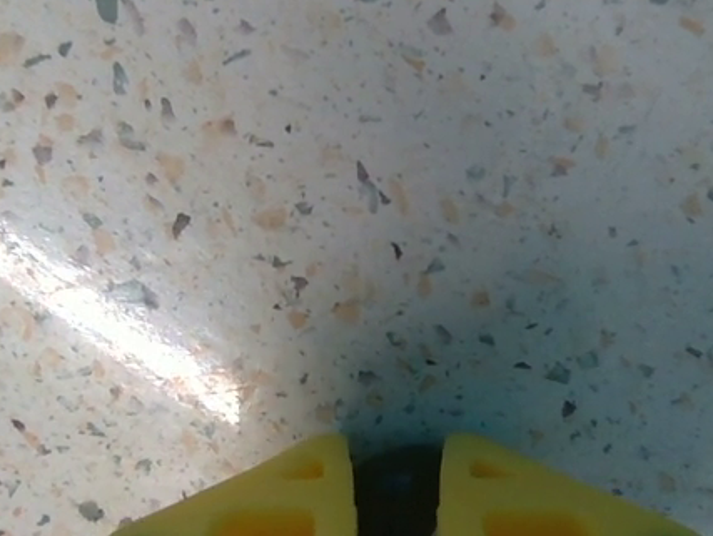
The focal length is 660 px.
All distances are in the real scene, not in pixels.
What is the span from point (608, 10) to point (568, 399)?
52mm

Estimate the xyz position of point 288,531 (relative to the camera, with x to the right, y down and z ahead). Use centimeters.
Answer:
(-0.7, 2.9, 7.4)

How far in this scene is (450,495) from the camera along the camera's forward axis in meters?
0.074

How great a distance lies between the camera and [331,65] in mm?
81

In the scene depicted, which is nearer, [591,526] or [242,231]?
[591,526]

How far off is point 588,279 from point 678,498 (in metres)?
0.037

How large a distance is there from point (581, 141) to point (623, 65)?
0.034 ft

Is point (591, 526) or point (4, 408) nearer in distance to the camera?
point (591, 526)

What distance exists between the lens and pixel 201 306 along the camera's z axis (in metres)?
0.092

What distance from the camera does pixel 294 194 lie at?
86 millimetres

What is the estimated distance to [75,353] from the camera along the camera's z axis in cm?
9.6

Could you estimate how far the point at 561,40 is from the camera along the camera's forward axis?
7.8 centimetres

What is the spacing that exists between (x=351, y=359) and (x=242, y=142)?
3.3 centimetres

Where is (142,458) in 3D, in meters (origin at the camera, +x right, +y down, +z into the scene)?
(-0.032, 0.028, 0.100)

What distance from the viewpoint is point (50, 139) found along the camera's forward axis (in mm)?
87

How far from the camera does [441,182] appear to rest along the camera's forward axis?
0.277 ft

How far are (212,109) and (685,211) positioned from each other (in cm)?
6.3

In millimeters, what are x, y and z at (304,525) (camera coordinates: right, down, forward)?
(-6, 28, 73)

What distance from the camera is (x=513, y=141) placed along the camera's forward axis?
8.2 centimetres

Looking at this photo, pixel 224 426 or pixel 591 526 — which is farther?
pixel 224 426

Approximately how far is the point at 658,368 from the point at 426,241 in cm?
3.7
